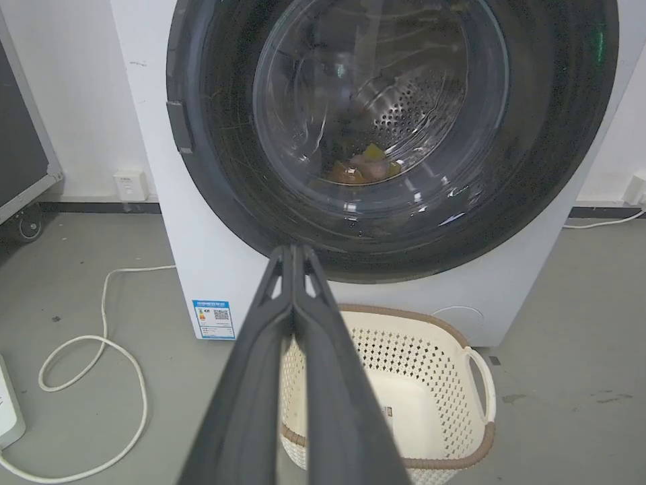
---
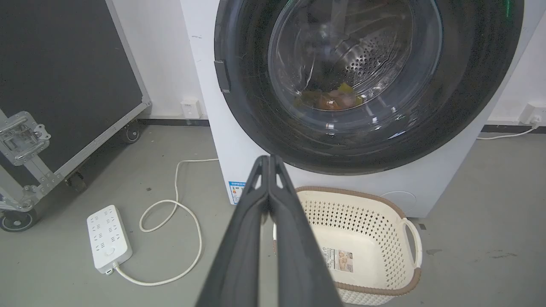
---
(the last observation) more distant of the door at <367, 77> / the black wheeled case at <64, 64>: the black wheeled case
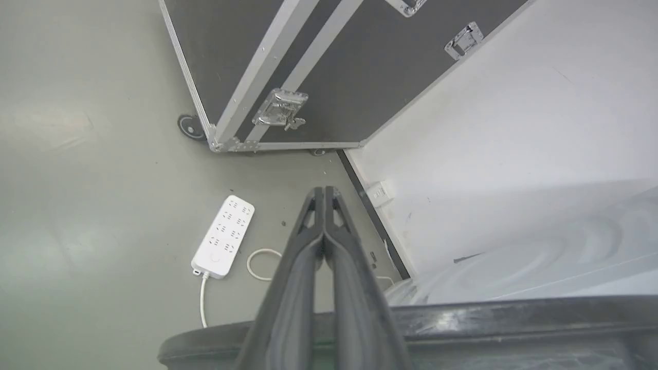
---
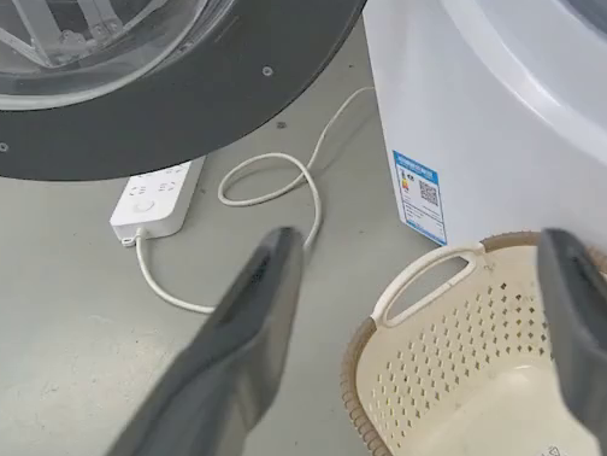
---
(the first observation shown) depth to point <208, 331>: 0.64 m
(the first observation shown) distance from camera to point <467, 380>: 0.50 m
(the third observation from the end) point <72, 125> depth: 0.73 m
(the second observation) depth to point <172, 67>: 1.03 m
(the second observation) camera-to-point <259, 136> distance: 0.47 m
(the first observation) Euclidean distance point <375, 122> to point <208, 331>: 0.49 m
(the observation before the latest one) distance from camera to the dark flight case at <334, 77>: 0.78 m
